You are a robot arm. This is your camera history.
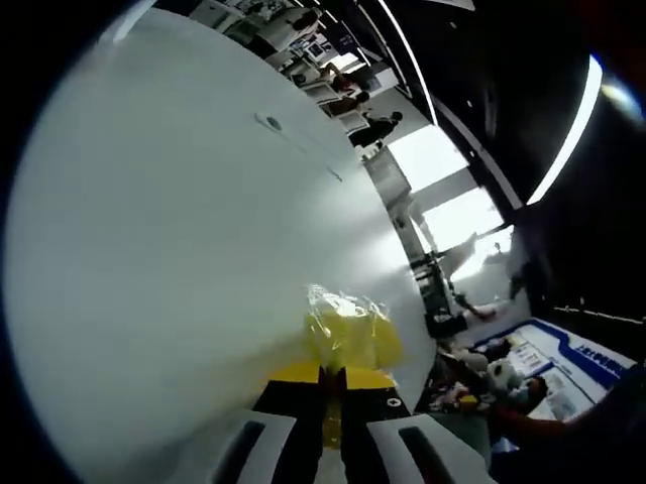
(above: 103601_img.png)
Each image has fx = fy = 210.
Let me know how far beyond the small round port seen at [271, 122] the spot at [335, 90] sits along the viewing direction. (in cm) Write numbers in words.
one hundred fifty-two centimetres
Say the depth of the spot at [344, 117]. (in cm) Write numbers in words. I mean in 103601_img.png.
two hundred thirty-eight centimetres
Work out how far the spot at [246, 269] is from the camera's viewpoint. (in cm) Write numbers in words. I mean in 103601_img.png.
seventeen centimetres
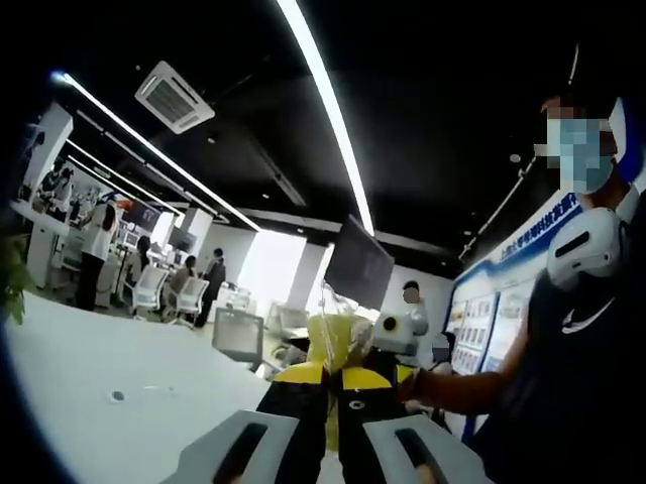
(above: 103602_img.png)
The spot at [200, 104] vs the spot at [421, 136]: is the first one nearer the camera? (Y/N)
Y
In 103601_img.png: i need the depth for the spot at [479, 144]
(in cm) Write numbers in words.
two hundred eighty-nine centimetres
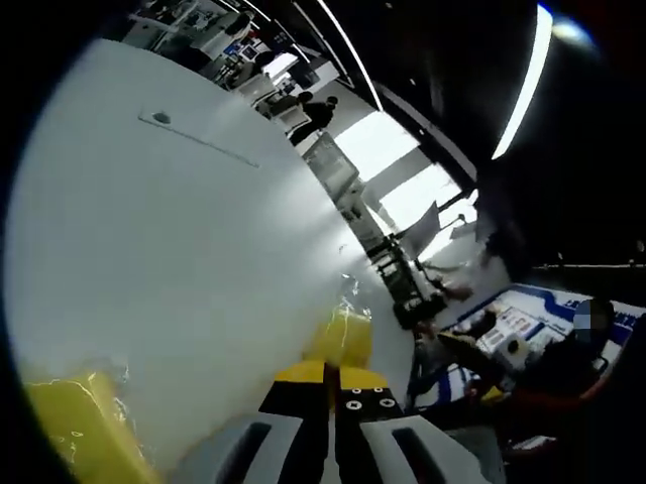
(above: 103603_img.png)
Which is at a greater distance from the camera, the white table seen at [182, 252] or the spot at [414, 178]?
the spot at [414, 178]
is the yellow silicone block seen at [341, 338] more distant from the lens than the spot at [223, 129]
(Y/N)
N
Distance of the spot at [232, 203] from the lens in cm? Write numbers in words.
twenty-seven centimetres
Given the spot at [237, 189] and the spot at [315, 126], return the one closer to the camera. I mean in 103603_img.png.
the spot at [237, 189]
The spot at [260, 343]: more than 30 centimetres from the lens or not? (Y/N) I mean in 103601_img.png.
N
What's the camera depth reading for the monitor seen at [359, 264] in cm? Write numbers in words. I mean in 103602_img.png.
one hundred four centimetres
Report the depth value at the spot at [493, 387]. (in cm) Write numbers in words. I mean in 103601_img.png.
twenty-nine centimetres
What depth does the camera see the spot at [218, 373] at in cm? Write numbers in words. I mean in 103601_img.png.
eleven centimetres
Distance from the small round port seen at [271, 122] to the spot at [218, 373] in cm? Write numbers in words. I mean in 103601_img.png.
forty centimetres
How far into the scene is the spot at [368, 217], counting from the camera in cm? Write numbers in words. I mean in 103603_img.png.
two hundred eleven centimetres
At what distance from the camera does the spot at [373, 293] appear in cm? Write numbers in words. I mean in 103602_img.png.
one hundred nineteen centimetres
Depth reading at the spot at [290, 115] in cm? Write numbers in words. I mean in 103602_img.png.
one hundred ninety-four centimetres
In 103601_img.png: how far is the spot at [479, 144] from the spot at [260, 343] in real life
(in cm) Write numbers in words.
four hundred fifty-four centimetres
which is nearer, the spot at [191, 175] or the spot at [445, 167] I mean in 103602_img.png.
the spot at [445, 167]
